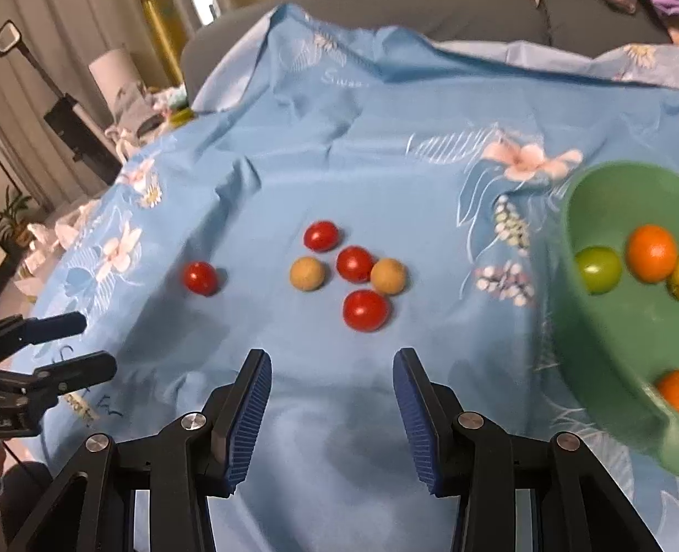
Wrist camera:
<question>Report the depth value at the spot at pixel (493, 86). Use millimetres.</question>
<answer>428</answer>
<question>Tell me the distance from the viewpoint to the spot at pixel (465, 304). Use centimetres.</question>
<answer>21.6</answer>
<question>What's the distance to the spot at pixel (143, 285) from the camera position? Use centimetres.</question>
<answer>31.3</answer>
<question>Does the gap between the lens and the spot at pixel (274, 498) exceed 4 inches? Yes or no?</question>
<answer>yes</answer>
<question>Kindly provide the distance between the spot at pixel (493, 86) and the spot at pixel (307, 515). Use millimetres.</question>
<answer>566</answer>
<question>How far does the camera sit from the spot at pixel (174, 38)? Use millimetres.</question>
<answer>874</answer>
